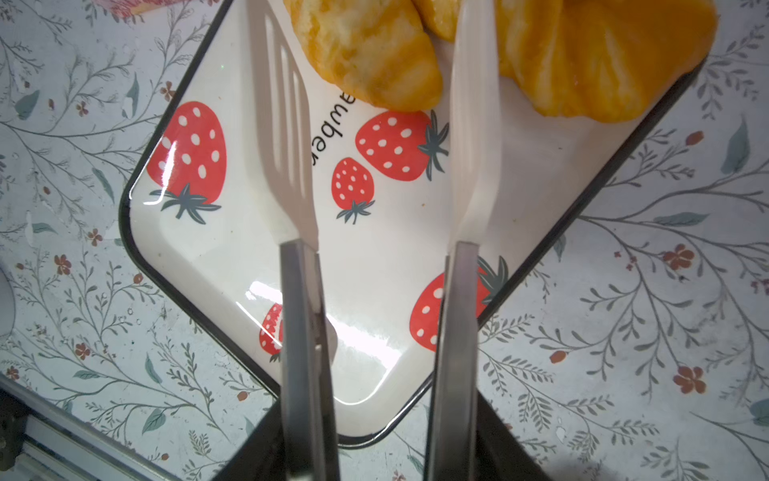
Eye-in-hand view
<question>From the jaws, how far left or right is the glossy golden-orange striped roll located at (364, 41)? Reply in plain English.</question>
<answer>The lateral move that lines the hand up with the glossy golden-orange striped roll located at (364, 41) is 1.1 centimeters left.</answer>
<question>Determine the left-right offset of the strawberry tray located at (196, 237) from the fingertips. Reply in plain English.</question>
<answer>The arm's lateral step to align the jaws with the strawberry tray is 15.3 centimeters left.</answer>
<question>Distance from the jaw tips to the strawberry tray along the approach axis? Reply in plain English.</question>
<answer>The approach depth from the fingertips to the strawberry tray is about 13.2 centimeters.</answer>
